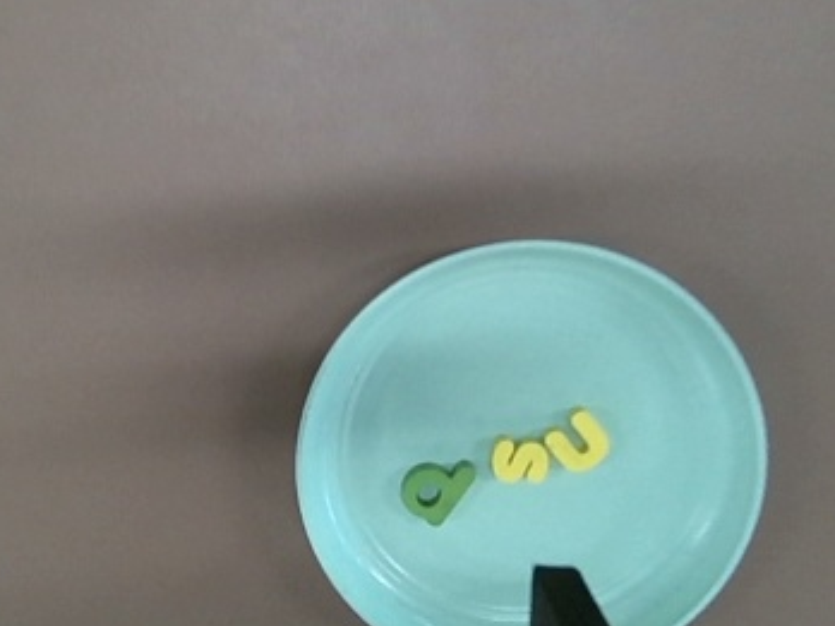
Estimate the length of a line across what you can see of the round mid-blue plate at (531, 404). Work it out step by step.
True size ≈ 19.9 cm
Edge pixels: (300, 507), (759, 407)
Size in the image = sqrt((759 - 300)^2 + (507 - 407)^2) = 470 px
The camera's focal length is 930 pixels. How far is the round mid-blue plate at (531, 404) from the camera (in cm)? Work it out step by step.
Depth = focal length * true size / size in the image = 930 * 19.9 / 470 = 39.4 cm
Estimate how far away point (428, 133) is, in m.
0.405
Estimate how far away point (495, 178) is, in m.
0.405
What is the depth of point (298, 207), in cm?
41.4
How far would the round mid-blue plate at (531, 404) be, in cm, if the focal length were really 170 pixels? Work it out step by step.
Depth = focal length * true size / size in the image = 170 * 19.9 / 470 = 7.2 cm
